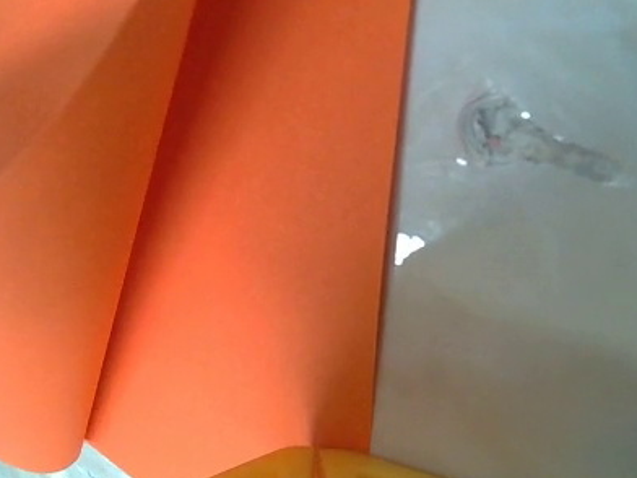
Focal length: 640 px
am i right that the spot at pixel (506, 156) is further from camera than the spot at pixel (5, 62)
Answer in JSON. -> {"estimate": false}
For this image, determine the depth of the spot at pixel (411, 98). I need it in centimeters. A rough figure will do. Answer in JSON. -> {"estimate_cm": 6}
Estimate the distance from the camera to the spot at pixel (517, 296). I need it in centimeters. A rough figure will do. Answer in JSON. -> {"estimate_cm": 6}
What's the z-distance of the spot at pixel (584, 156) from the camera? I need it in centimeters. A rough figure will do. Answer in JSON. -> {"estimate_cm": 5}
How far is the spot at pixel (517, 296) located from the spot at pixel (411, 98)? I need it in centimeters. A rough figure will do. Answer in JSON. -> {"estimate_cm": 2}
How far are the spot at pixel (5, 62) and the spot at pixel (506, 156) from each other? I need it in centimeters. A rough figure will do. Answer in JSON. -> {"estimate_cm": 8}
